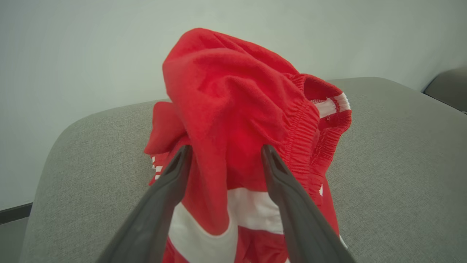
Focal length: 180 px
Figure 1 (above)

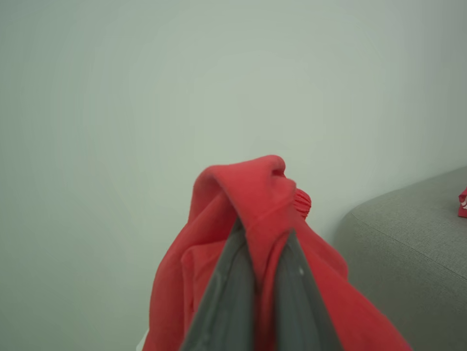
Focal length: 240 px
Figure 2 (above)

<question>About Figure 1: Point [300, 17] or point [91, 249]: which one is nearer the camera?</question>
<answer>Between point [300, 17] and point [91, 249], the one more in the foreground is point [91, 249].</answer>
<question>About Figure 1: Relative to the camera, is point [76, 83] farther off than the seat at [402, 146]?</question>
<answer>yes</answer>
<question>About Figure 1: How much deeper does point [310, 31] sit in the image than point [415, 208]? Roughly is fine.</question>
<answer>Relative to the camera, point [310, 31] is deeper than point [415, 208] by 236 mm.</answer>
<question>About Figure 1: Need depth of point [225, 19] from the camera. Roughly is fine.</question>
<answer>Point [225, 19] appears at a camera distance of 343 mm.</answer>
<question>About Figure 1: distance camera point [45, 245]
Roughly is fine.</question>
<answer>The estimated depth of point [45, 245] from the camera is 135 mm.</answer>
